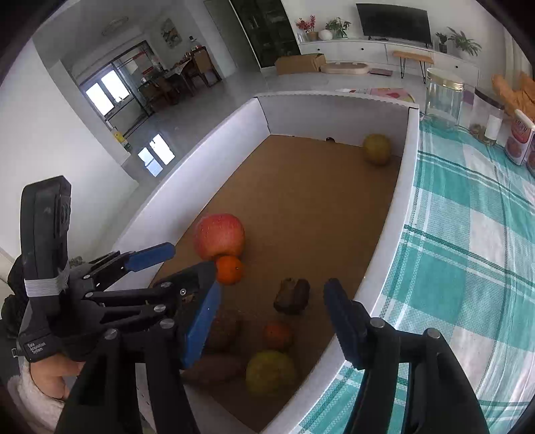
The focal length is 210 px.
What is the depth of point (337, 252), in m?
0.236
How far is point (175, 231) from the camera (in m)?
0.316
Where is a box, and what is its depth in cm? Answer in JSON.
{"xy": [303, 62], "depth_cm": 192.0}
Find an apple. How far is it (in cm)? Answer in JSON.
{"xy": [220, 234], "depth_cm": 23.2}
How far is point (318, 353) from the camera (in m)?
0.182
